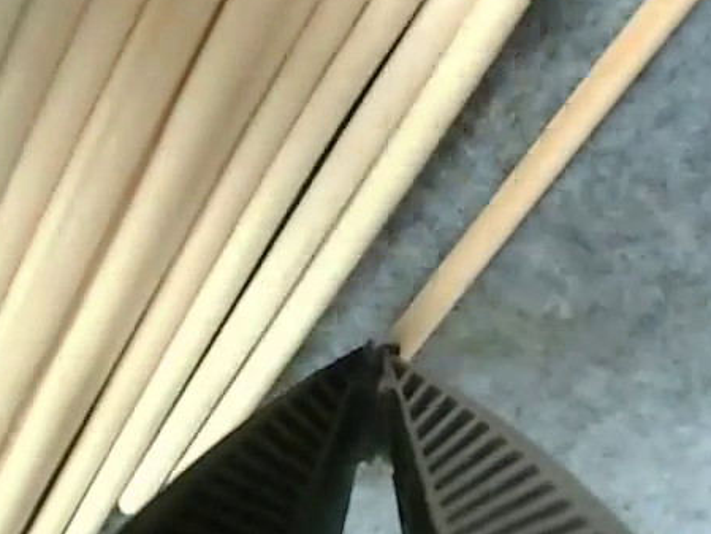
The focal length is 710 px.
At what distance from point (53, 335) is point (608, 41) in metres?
0.090

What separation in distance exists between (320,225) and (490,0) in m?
0.038

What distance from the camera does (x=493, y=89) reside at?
0.096 meters

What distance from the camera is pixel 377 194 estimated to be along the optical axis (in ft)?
0.329

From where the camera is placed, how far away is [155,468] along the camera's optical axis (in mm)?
131

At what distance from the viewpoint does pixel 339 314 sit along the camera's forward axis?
0.387 feet

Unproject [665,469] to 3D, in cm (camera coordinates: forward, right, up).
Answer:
(14.1, 6.2, -4.1)

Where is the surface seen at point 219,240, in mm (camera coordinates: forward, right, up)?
(105, -20, 4)

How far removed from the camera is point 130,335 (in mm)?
116

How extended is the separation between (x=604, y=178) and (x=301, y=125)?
45 millimetres

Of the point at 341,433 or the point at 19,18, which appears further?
the point at 341,433

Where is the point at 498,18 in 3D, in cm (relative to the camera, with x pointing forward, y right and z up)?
(8.7, 1.8, 3.1)

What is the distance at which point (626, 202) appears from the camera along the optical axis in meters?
0.106

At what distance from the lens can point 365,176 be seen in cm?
10.1

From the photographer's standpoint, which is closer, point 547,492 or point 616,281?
point 547,492

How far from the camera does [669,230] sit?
0.359 feet

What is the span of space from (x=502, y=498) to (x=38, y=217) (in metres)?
0.072

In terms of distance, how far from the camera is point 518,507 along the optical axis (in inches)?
3.45

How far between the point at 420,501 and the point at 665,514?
0.083 meters

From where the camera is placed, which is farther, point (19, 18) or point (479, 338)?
point (479, 338)
